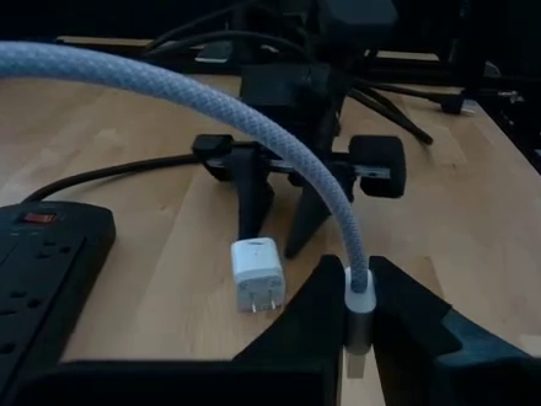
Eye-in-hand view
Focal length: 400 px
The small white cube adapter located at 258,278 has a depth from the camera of 25.8 centimeters.
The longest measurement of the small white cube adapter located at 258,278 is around 4.8 centimeters.
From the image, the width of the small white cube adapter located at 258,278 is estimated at 3.2 centimeters.
